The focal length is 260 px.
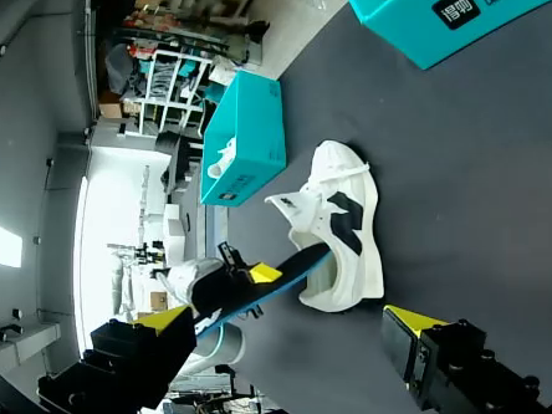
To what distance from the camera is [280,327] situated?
0.623 metres

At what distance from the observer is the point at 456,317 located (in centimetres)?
24.7

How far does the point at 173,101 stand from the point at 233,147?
3.827 meters

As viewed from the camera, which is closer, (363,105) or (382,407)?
(382,407)

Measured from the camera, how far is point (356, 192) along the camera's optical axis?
388 mm

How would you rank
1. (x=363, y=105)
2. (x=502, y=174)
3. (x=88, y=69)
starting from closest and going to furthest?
(x=502, y=174) < (x=363, y=105) < (x=88, y=69)

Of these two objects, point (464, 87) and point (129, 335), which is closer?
point (129, 335)

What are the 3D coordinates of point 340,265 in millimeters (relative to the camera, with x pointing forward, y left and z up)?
(348, -88, -81)

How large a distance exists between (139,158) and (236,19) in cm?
324.2

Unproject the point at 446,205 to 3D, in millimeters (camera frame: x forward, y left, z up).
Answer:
(284, -218, 3)

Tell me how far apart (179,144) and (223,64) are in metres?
1.370

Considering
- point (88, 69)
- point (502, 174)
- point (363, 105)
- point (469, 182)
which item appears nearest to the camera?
point (502, 174)

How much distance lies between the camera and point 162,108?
424.6 centimetres

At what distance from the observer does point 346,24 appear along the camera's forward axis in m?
0.480

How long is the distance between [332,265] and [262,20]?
4178 millimetres

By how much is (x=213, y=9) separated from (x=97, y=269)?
548.7cm

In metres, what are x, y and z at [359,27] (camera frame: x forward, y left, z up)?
(0.440, -0.172, 0.384)

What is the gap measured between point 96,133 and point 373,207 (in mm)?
5777

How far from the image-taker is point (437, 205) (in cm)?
29.7

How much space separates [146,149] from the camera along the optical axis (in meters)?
4.726

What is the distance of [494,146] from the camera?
225 millimetres

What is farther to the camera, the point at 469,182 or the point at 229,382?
the point at 229,382

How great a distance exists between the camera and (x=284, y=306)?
0.619m
